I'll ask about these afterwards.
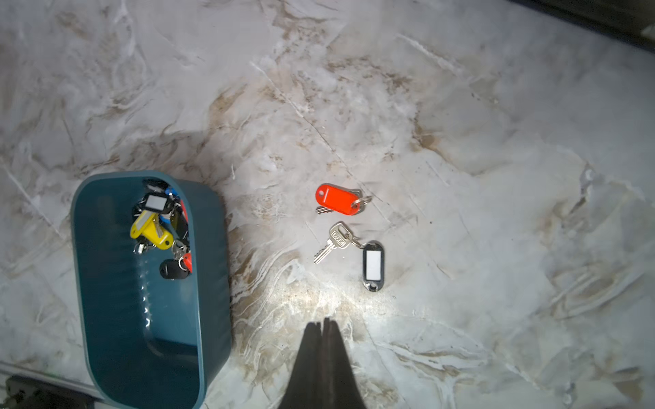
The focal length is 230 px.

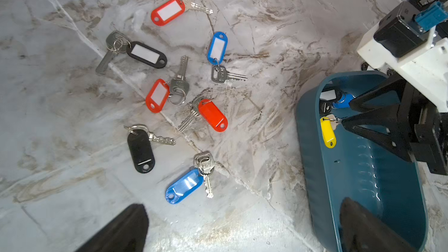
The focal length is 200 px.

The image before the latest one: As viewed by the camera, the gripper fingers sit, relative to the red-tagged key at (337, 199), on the left.
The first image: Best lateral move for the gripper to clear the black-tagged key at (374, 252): left.
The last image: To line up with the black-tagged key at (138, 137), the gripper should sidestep left.
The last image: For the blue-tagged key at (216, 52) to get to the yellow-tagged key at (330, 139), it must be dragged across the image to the right.
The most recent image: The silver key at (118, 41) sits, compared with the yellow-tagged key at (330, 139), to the left in the photo.
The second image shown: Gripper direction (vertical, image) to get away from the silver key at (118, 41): down.
